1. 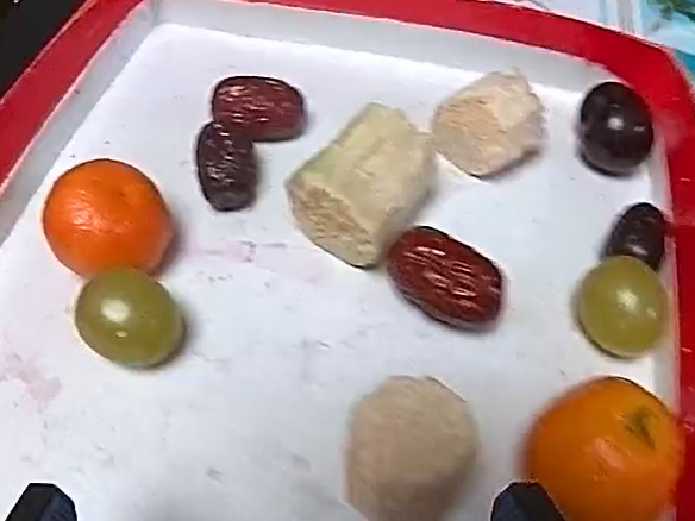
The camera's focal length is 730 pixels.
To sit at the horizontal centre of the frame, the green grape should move right.
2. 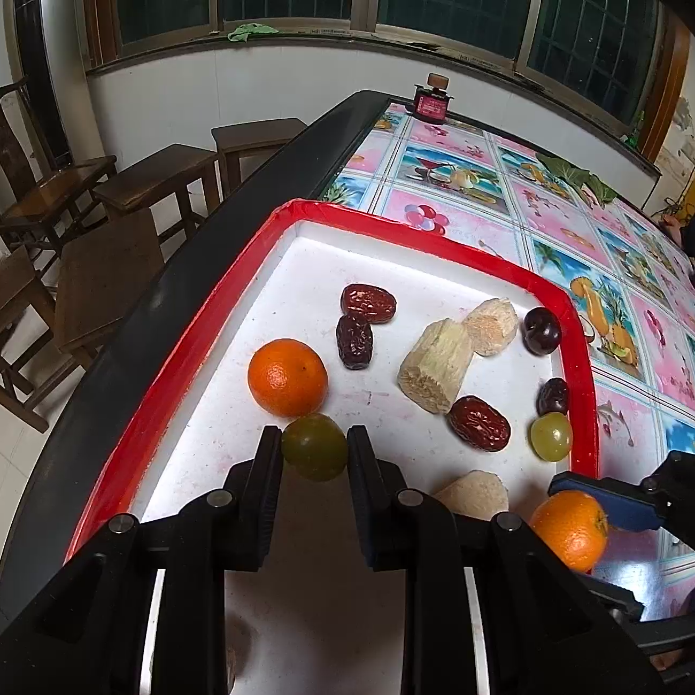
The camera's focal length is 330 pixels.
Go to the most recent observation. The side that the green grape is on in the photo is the right.
